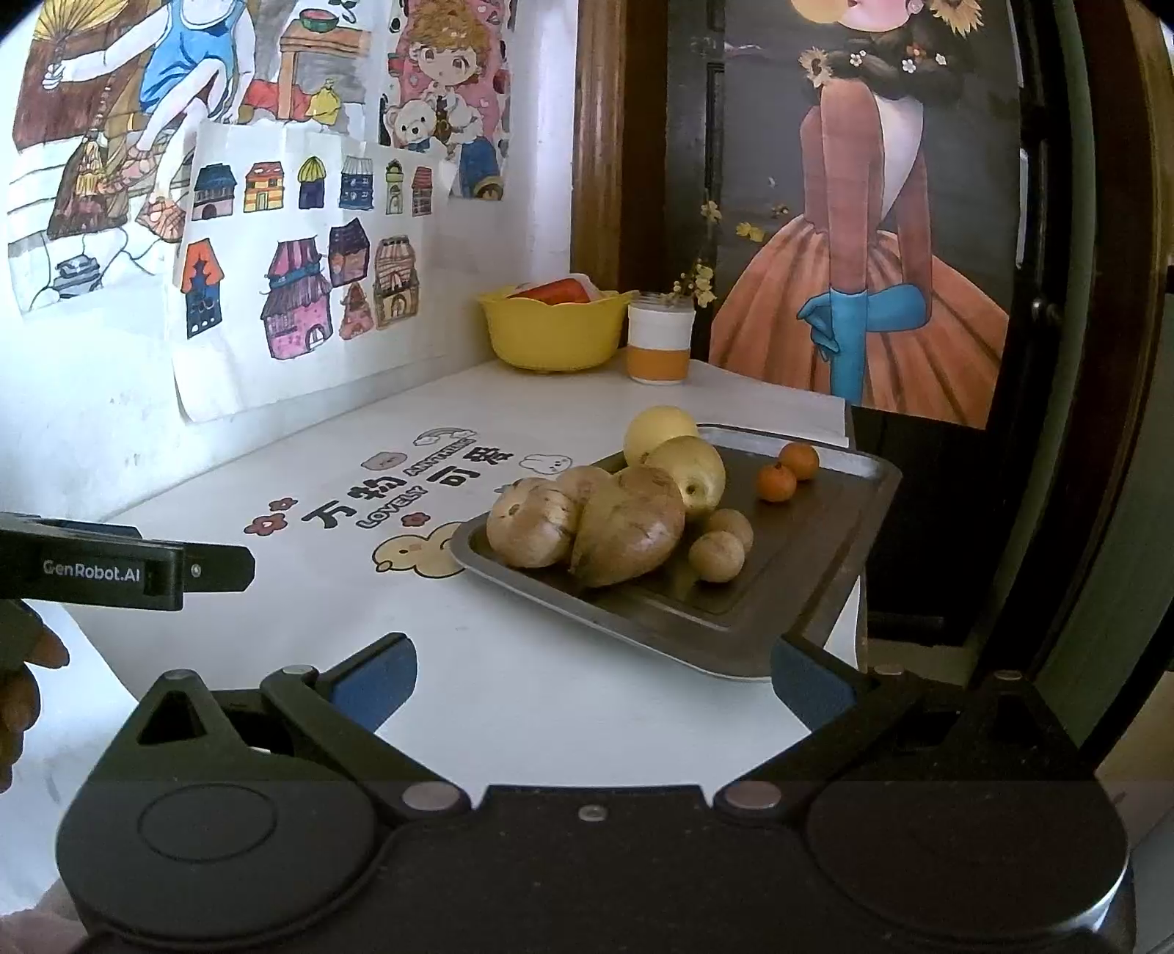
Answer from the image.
Q1. If you moved straight from the lens to each object at the same pace, which trip, to the round fruit at (x=719, y=555) or the orange-and-white cup, would be slower?
(1) the orange-and-white cup (2) the round fruit
A1. 1

Q2. Using a depth slice that isolates whichever of the round fruit at (x=719, y=555) and the orange-and-white cup is nearer, would the slice contain the orange-and-white cup?
(1) no (2) yes
A2. 1

Q3. Treating the image as a 2D array with row 0 at the bottom, is the orange-and-white cup in a higher-numbered row than the round fruit at (x=719, y=555)?
(1) yes (2) no
A3. 1

